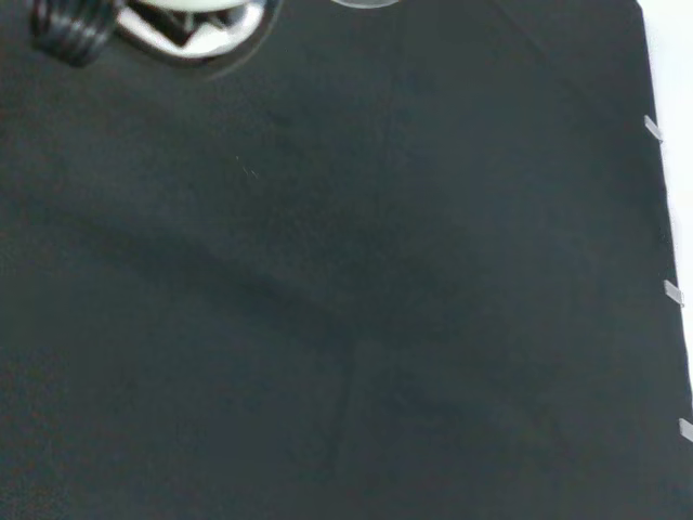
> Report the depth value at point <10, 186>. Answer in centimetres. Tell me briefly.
Along the camera's viewing axis, point <10, 186> is 29.9 cm out.
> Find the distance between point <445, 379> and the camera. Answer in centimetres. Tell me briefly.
The distance from the camera to point <445, 379> is 47.0 cm.
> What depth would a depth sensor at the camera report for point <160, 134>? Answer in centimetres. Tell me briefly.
The camera sees point <160, 134> at a depth of 36.3 cm.
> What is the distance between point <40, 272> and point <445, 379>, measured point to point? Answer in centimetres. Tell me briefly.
Straight-line distance, point <40, 272> to point <445, 379>: 28.0 cm.
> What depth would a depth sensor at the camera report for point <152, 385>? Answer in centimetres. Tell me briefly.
Measured from the camera, point <152, 385> is 31.9 cm away.
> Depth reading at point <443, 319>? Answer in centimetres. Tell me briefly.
Point <443, 319> has a depth from the camera of 48.9 cm.
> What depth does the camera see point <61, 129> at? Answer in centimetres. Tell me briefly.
Relative to the camera, point <61, 129> sits at a depth of 32.4 cm.
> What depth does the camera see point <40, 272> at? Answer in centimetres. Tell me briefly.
Point <40, 272> sits 29.8 cm from the camera.
